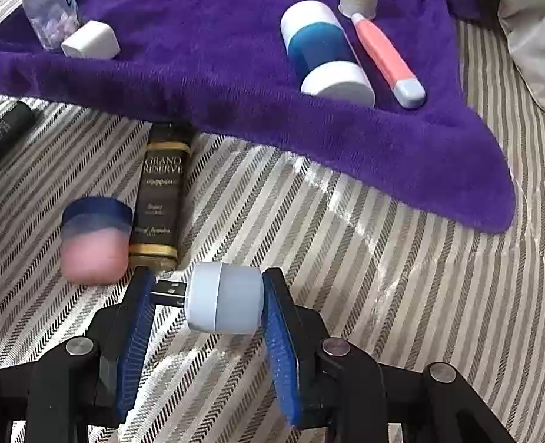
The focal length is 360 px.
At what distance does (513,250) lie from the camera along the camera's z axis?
0.160 m

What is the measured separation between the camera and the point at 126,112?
0.611 ft

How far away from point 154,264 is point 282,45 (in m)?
0.160

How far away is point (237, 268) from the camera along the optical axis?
0.115 m

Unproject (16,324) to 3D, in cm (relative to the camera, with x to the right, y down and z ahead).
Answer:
(-11.7, 5.3, 13.5)

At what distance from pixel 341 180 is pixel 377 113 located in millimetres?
40

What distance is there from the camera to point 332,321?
14.5 cm

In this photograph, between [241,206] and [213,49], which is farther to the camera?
[213,49]

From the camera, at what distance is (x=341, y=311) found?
147 mm

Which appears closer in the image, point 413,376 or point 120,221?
point 413,376

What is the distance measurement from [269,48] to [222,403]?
7.99 inches

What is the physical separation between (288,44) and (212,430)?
0.193m

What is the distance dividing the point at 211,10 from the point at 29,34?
0.511 feet

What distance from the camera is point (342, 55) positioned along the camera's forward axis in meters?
0.165

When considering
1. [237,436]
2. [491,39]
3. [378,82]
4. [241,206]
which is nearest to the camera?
[237,436]

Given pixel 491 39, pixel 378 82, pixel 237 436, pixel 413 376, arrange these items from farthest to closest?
pixel 491 39, pixel 378 82, pixel 237 436, pixel 413 376

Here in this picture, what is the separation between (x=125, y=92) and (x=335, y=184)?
11.8cm

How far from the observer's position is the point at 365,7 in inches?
8.81

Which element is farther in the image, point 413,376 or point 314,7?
point 314,7

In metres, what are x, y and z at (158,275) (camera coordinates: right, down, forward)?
(-0.049, 0.024, 0.151)

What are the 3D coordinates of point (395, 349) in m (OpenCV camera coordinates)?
(0.052, 0.053, 0.139)

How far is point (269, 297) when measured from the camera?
105 millimetres

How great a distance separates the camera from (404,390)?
73mm
